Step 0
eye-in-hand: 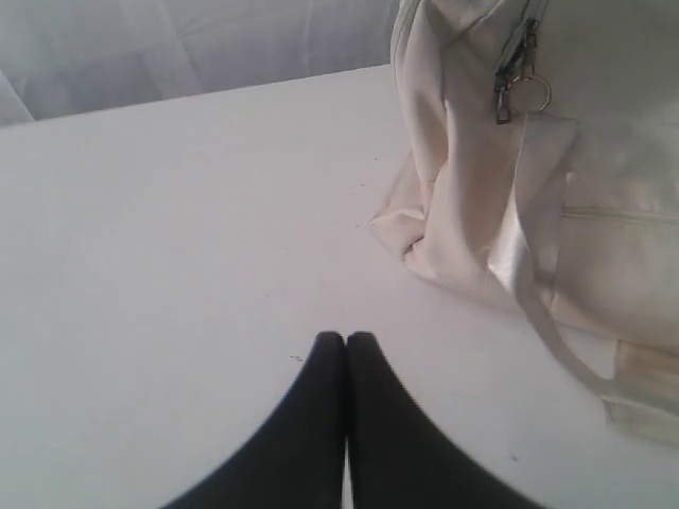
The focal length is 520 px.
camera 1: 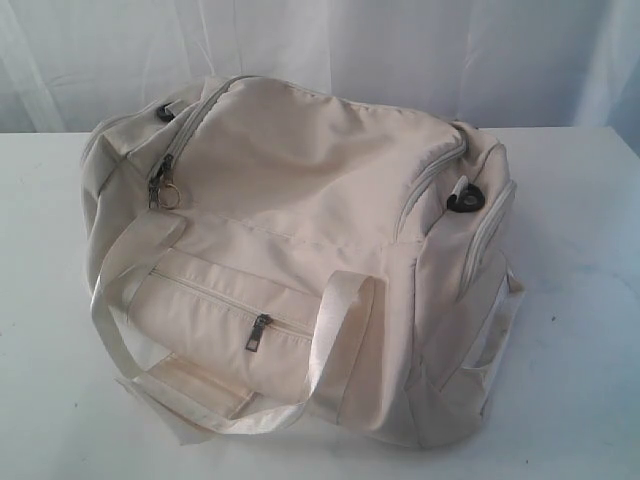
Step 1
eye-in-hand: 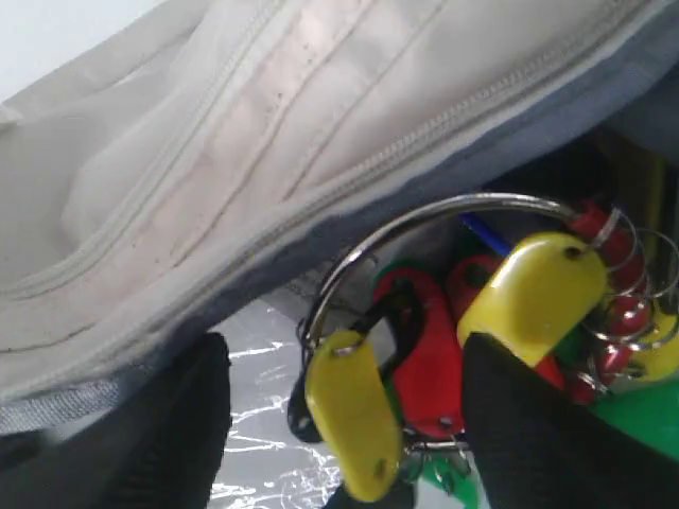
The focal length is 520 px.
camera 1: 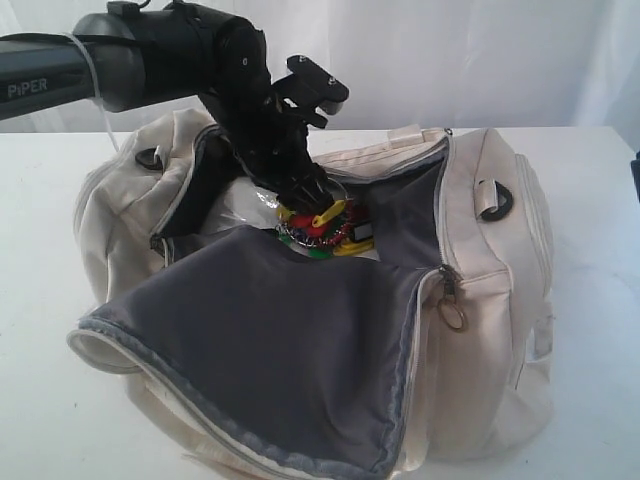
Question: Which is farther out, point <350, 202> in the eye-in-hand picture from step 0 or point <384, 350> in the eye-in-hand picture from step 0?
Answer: point <350, 202> in the eye-in-hand picture from step 0

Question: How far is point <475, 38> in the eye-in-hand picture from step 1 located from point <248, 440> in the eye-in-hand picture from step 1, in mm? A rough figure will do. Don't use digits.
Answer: one hundred thirty-seven millimetres

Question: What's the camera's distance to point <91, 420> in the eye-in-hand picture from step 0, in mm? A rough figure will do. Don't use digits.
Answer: three hundred thirty millimetres

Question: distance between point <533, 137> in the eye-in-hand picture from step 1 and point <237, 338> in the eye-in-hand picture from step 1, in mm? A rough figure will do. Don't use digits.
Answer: one hundred nine millimetres

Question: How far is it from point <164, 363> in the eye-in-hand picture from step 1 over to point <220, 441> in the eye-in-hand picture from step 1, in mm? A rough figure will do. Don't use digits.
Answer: twenty-four millimetres

